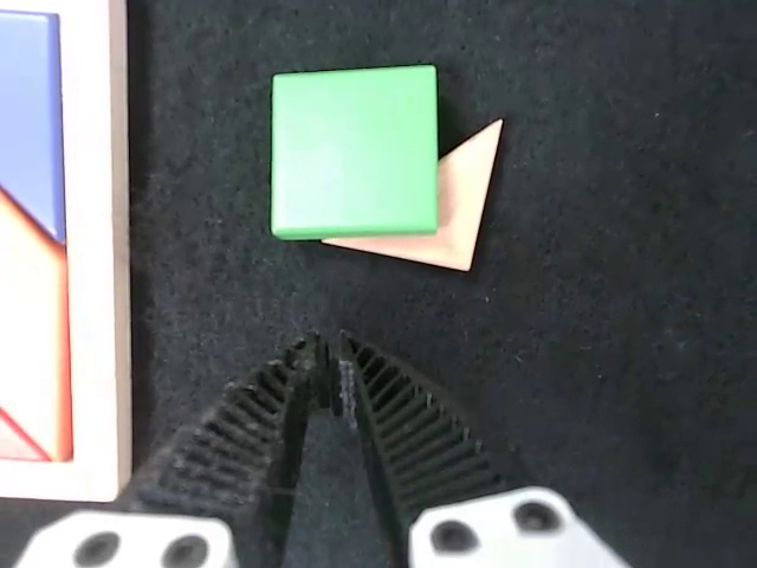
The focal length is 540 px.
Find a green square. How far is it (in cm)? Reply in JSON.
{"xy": [353, 148], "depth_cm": 11.2}
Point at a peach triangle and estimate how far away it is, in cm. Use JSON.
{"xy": [466, 166], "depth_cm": 11.9}
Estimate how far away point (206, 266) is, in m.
0.128
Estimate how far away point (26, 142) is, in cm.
11.9
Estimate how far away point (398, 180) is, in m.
0.111
